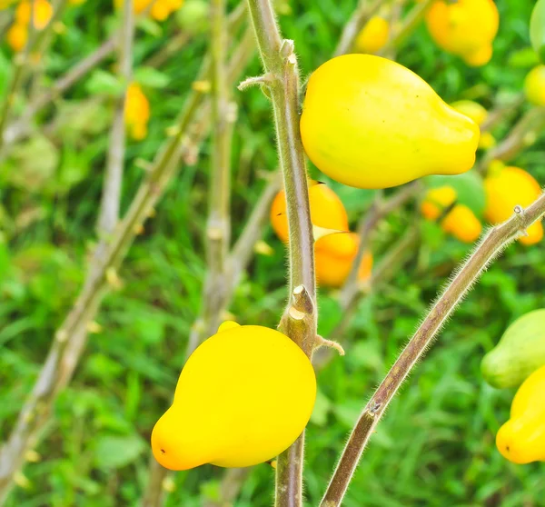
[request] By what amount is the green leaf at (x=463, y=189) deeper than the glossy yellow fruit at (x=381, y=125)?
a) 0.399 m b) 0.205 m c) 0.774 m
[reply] b) 0.205 m
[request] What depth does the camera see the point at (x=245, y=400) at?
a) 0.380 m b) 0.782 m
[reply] a) 0.380 m
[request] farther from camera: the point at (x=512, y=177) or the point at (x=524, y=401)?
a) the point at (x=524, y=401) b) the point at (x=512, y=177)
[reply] b) the point at (x=512, y=177)
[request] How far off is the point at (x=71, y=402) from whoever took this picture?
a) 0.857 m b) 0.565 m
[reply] a) 0.857 m
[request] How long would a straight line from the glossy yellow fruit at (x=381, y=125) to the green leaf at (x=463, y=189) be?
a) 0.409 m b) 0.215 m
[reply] b) 0.215 m
